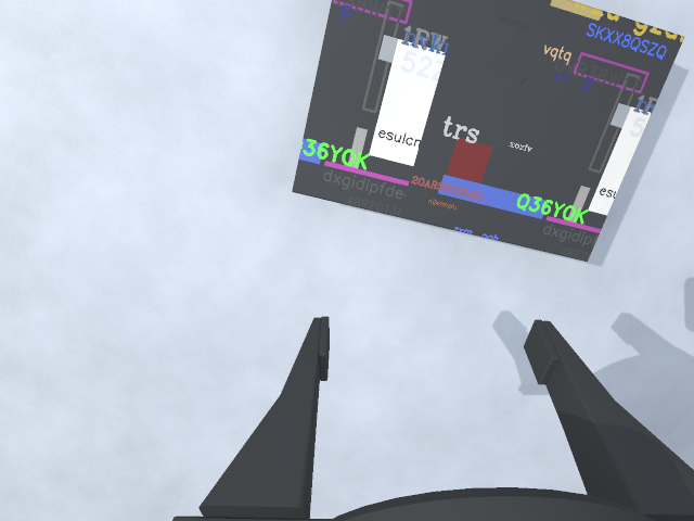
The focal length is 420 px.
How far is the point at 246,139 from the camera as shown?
9.07 inches

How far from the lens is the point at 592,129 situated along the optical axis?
0.209m

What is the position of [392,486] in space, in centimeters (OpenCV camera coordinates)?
(3.3, 16.7, 31.0)

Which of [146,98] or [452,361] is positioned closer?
[146,98]

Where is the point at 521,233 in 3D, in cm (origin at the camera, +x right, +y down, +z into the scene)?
(9.3, -1.4, 22.3)

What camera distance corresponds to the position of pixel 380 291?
0.859 ft

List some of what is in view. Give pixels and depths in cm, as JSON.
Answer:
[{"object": "box", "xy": [483, 114], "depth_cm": 20.4}]

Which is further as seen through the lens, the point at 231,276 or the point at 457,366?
the point at 457,366

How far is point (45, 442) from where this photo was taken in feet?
0.926

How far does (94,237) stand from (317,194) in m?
0.136

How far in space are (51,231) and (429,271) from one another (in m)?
0.223

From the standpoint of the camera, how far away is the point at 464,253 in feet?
0.844

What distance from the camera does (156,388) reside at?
0.274 m

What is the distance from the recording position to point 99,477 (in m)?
0.293

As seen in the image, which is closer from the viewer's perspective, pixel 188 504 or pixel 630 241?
pixel 630 241

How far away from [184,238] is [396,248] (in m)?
0.125

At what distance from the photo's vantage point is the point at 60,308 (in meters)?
0.254

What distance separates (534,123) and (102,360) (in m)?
0.287
